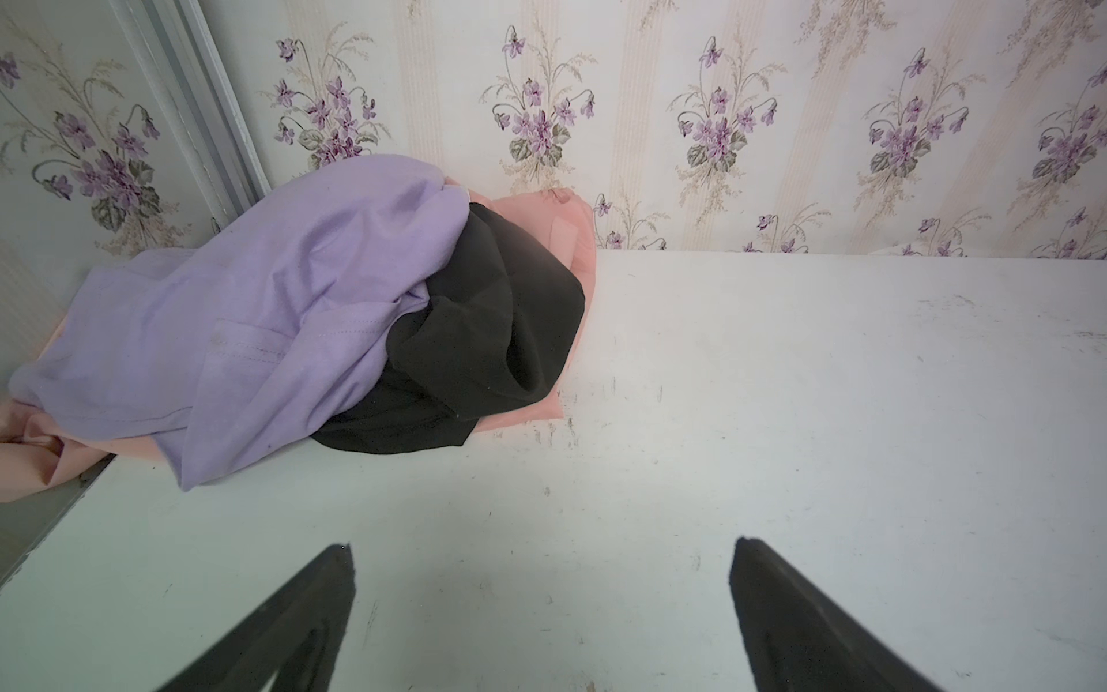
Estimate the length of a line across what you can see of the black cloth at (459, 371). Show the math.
Real size ≈ 17.3 cm
Endpoints: (405, 451), (544, 247)
Apparent size = √((544 - 405)² + (451 - 247)²) = 247 px
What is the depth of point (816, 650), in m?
0.07
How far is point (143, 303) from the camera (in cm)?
25.3
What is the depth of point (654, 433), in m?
0.28
